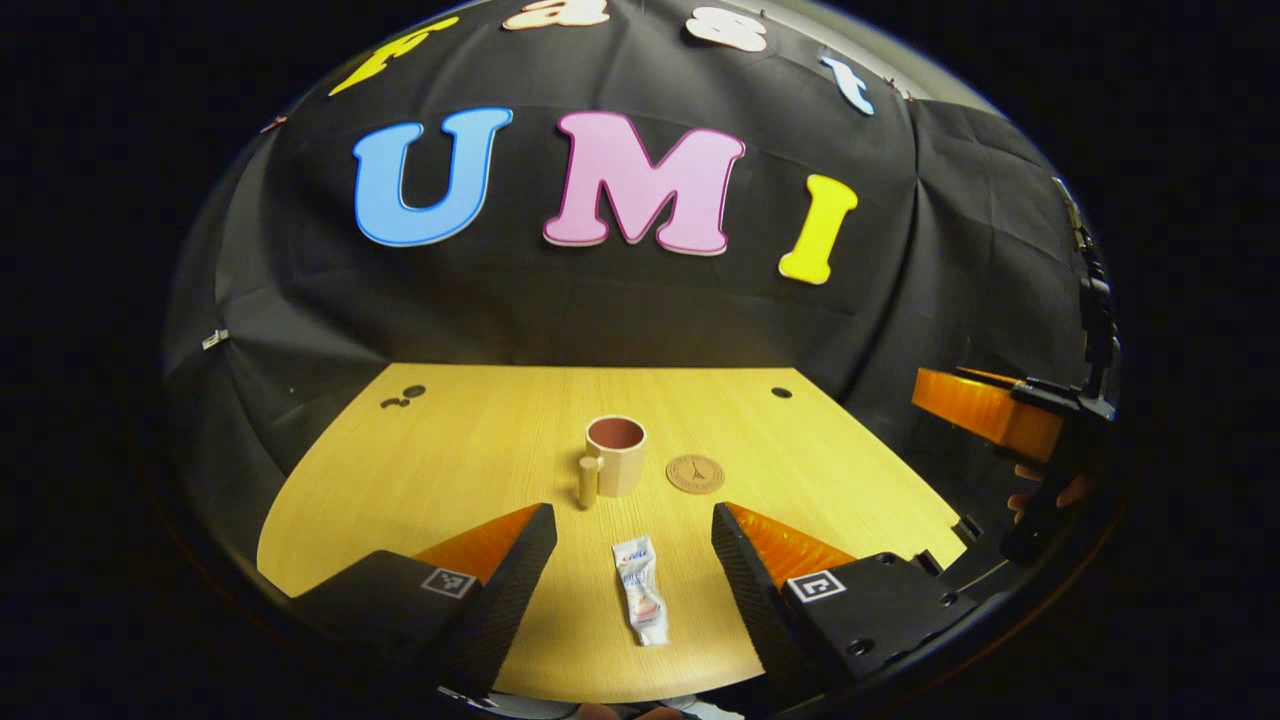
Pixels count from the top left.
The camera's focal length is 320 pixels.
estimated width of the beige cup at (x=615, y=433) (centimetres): 6.6
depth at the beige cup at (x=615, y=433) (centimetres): 42.6
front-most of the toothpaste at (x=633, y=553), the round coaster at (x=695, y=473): toothpaste
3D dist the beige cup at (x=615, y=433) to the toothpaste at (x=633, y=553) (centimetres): 18.3
